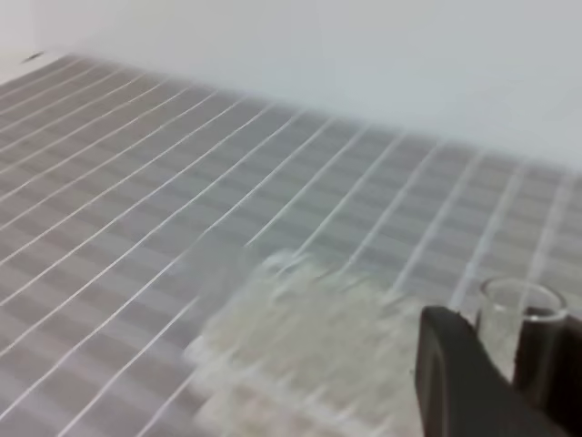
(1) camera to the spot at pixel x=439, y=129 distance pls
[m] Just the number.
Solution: 0.669
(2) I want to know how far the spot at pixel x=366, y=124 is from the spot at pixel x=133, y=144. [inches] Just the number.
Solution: 11.6
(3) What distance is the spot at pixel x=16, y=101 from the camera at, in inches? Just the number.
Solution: 32.0
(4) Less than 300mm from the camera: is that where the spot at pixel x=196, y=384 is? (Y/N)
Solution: N.
